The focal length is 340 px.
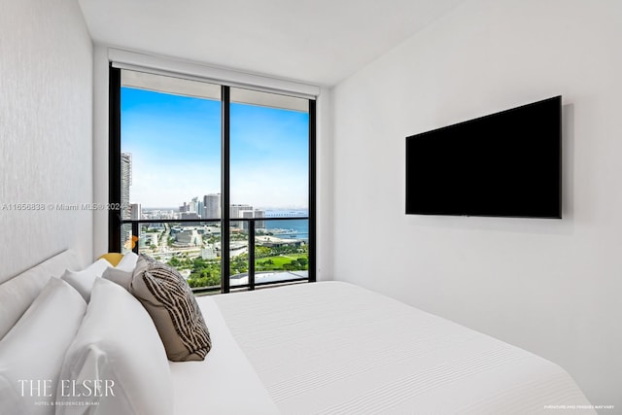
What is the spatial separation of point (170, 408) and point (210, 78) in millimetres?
3690

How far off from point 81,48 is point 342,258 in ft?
11.0

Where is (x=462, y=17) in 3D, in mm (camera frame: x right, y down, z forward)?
(1177, -1484, 2621)

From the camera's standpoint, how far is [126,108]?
3734 millimetres

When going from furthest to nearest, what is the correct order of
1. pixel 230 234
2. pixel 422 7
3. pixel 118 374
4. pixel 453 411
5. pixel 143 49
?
pixel 230 234
pixel 143 49
pixel 422 7
pixel 453 411
pixel 118 374

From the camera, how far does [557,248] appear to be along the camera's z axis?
2.00 meters

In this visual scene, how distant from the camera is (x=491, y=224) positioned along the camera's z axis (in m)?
2.40

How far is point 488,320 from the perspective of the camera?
2402 mm

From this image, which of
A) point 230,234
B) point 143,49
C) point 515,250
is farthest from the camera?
point 230,234

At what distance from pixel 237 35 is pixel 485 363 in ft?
10.3

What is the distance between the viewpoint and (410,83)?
10.3ft

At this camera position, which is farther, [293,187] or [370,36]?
[293,187]

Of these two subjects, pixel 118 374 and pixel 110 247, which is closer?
pixel 118 374

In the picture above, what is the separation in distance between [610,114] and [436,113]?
125cm

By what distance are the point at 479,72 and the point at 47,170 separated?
9.24ft

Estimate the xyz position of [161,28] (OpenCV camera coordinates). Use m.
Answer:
(-1.34, -1.60, 3.02)

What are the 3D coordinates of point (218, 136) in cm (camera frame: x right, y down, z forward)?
(-114, -87, 413)

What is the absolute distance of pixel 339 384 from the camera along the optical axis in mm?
1134

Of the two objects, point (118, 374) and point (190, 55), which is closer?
point (118, 374)

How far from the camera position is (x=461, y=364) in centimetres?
127

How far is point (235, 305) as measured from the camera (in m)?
2.02

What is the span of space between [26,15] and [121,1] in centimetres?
143

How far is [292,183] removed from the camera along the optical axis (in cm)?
459
